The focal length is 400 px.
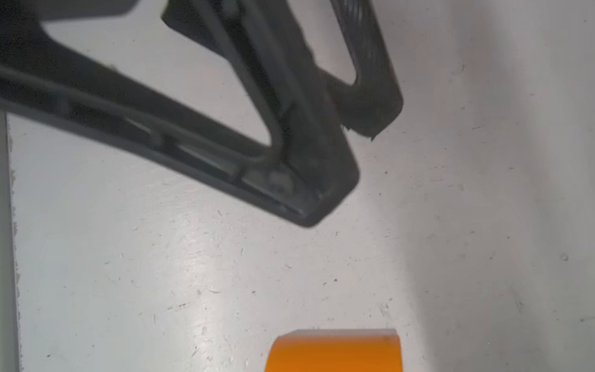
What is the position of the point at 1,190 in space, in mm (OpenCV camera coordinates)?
(-185, 4, 258)

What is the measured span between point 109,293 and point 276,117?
0.198 m

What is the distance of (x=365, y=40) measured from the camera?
11.4 centimetres

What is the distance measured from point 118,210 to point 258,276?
0.094m

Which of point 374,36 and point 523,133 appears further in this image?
point 523,133

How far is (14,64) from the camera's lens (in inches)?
2.72

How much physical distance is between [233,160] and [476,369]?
172mm

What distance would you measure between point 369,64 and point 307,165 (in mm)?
52

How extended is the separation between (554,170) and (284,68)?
7.77 inches

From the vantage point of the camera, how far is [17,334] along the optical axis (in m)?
0.230

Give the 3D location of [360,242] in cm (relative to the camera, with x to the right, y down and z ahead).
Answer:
(3.4, 2.9, 21.3)

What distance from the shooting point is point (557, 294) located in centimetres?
19.2

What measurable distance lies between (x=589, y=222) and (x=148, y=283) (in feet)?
0.770

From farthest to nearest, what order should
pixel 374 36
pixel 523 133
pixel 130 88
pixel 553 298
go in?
pixel 523 133
pixel 553 298
pixel 374 36
pixel 130 88

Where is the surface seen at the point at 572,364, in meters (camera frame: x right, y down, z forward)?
(0.130, 0.079, 0.181)

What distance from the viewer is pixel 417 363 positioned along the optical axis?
19.1 centimetres

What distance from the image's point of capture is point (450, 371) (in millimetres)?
188

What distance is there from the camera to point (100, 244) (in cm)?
23.6

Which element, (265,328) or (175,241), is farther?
(175,241)

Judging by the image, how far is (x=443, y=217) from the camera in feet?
0.692

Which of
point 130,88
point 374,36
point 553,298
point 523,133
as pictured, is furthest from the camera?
point 523,133

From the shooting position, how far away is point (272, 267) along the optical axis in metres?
0.216

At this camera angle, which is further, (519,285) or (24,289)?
(24,289)
